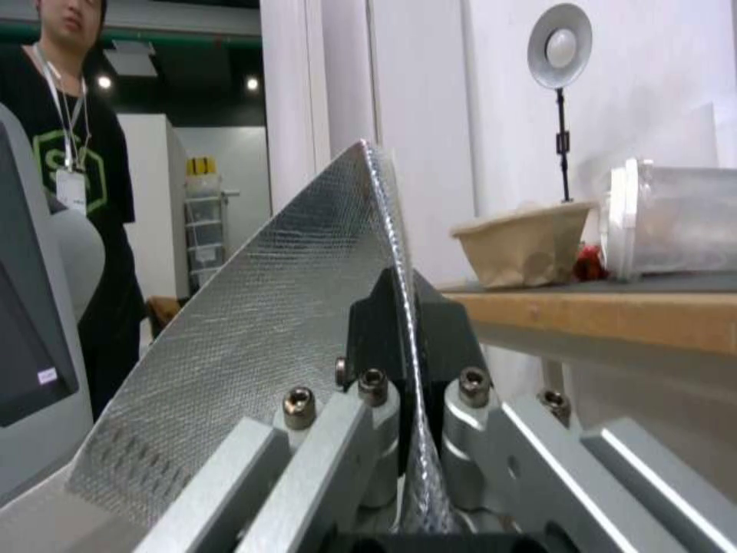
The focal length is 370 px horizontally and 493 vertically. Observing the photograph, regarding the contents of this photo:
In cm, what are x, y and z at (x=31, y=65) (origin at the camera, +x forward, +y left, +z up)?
(111.2, 101.4, 47.9)

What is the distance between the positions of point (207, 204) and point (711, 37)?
3.905m

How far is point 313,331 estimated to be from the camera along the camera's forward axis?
17.1 centimetres

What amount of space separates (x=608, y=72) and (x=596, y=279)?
76.6 centimetres

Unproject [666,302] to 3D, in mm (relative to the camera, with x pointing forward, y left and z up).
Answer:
(230, -184, -11)

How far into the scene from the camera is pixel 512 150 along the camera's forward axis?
1372mm

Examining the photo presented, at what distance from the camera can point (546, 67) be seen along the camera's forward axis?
2.628ft

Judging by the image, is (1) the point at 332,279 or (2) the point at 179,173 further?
(2) the point at 179,173

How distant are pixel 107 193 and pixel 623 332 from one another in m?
1.430

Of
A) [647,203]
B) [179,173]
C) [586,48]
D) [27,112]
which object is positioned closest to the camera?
[647,203]

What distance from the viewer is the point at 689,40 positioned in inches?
31.25

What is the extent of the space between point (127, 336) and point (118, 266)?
17.3cm

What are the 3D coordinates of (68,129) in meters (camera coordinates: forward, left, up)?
(1.150, 0.937, 0.348)

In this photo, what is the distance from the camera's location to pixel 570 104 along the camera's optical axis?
43.43 inches

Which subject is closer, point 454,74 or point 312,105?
point 312,105

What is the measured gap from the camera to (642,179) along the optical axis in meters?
0.336

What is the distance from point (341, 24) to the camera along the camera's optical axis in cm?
144.8

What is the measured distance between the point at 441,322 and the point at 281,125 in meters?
1.489

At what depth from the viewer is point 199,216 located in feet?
12.431

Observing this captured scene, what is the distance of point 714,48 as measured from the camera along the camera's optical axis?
2.471ft

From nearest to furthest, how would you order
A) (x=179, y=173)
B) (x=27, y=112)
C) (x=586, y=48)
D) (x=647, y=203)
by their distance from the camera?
(x=647, y=203), (x=586, y=48), (x=27, y=112), (x=179, y=173)

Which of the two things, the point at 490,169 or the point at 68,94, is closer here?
the point at 68,94

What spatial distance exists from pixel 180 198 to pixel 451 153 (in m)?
2.881
